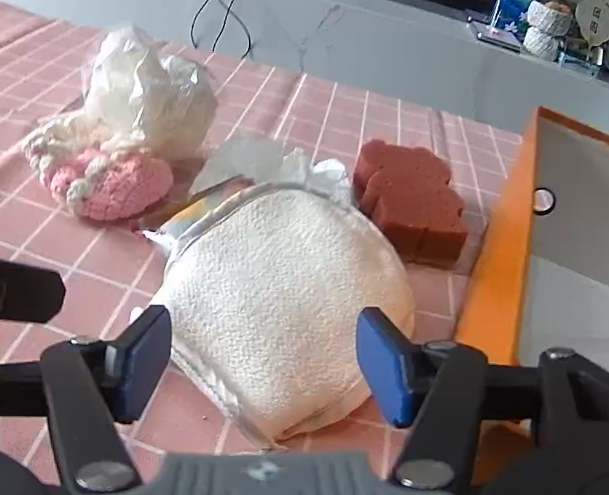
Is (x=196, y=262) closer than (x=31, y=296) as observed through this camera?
No

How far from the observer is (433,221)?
1.197ft

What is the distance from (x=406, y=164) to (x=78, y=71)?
354 millimetres

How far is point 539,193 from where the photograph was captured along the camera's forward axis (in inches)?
15.13

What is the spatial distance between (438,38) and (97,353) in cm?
153.8

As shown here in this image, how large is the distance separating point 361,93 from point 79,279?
1.389 feet

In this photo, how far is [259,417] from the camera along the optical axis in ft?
0.770

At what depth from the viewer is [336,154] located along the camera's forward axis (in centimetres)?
48.3

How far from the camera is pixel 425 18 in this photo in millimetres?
1533

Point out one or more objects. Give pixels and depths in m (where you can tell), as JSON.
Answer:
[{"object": "orange box", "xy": [502, 281]}, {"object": "red-brown sponge", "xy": [411, 200], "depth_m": 0.379}]

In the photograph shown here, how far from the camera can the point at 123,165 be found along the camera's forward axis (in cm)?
34.2

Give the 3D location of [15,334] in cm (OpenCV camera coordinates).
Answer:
(-14.9, 4.9, 25.6)

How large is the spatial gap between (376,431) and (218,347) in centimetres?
8.9

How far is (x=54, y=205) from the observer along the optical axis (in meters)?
0.345

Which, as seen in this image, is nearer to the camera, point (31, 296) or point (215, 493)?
point (215, 493)

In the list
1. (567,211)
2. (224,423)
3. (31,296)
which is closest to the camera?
(31,296)

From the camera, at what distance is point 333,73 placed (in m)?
1.577

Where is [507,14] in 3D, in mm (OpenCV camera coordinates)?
(667, -730, 1564)
